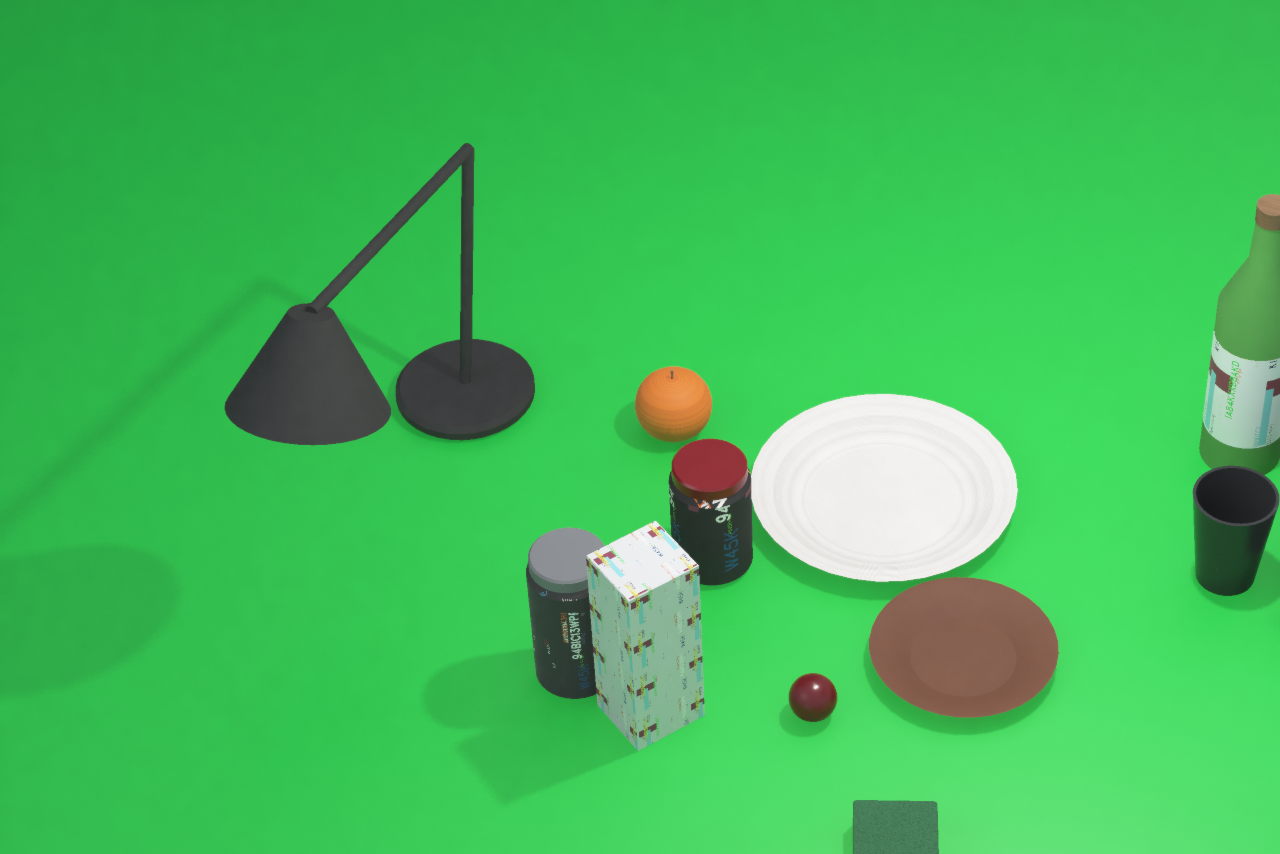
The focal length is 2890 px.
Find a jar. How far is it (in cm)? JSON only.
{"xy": [712, 508], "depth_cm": 257.4}
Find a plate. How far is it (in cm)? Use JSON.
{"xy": [883, 487], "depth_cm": 272.8}
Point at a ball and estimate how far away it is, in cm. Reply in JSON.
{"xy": [812, 697], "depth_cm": 249.8}
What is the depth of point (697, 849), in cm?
243.1
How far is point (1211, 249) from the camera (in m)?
2.963
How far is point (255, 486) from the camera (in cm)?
277.0
